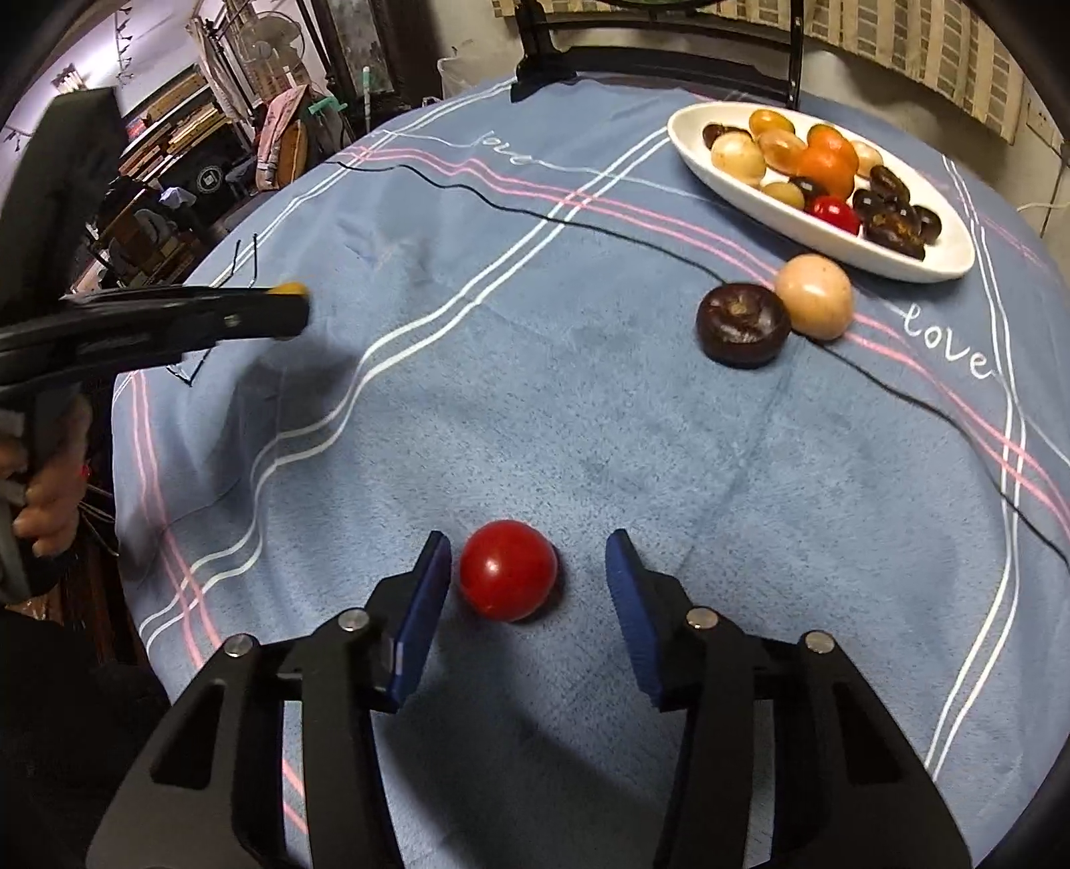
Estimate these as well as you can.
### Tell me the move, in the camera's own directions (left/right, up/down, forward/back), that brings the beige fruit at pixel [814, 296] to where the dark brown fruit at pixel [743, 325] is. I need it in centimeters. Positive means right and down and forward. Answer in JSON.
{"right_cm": -4.0, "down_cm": 1.7, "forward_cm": 0.4}

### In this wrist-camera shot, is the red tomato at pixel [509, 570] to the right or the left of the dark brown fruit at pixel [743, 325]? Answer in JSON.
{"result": "left"}

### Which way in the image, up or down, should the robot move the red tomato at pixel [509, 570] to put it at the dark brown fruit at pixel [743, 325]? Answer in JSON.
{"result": "up"}

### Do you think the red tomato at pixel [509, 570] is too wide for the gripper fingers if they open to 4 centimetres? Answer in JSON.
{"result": false}

